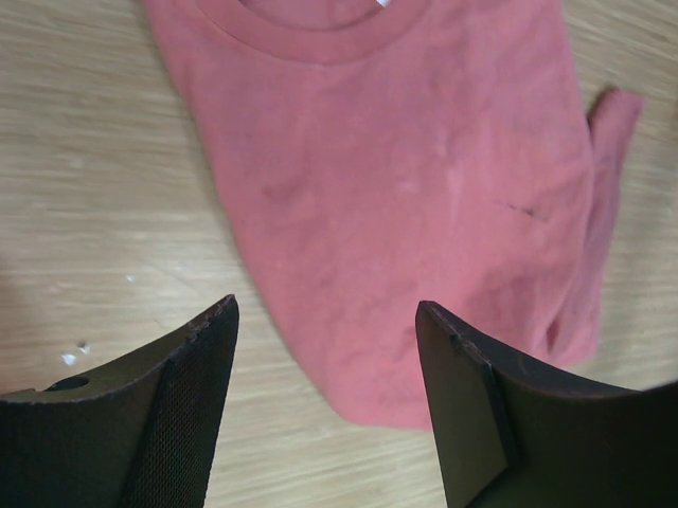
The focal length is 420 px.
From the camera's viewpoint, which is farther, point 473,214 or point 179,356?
point 473,214

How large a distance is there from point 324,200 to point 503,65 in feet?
0.54

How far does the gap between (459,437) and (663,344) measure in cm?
61.3

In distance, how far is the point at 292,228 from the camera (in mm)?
268

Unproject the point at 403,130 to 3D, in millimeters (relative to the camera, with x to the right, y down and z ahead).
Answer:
(42, -84, 279)

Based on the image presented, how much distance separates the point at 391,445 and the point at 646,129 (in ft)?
1.32

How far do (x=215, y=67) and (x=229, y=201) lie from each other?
0.254ft

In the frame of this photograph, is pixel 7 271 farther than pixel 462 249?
No

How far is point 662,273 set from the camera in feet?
1.66

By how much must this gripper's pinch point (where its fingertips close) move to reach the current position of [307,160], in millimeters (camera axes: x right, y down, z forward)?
(-17, -79, 113)

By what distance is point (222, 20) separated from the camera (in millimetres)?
233

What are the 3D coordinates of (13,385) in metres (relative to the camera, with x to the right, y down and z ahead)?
(-0.192, 0.076, 0.241)

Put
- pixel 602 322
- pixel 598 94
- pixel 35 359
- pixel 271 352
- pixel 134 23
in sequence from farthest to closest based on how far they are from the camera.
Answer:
1. pixel 602 322
2. pixel 598 94
3. pixel 271 352
4. pixel 35 359
5. pixel 134 23

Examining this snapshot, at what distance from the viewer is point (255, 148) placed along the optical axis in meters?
0.25

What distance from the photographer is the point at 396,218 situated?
287 mm

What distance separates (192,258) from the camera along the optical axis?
0.867 feet

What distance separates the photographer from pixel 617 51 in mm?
367

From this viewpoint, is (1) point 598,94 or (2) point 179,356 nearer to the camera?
(2) point 179,356

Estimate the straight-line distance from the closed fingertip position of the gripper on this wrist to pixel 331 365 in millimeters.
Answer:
177

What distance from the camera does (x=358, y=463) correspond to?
379mm

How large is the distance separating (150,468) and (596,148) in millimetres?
423

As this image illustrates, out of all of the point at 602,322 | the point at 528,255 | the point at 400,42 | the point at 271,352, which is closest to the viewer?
the point at 400,42

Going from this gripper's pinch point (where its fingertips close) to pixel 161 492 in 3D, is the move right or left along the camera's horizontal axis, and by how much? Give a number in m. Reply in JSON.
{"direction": "left", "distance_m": 0.032}

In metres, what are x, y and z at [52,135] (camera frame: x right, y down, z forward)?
(-0.151, -0.063, 0.216)

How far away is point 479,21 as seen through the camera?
11.69 inches

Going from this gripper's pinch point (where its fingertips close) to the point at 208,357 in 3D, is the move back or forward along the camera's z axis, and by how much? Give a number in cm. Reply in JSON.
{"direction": "back", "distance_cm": 3.8}

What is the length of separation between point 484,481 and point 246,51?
0.24 metres
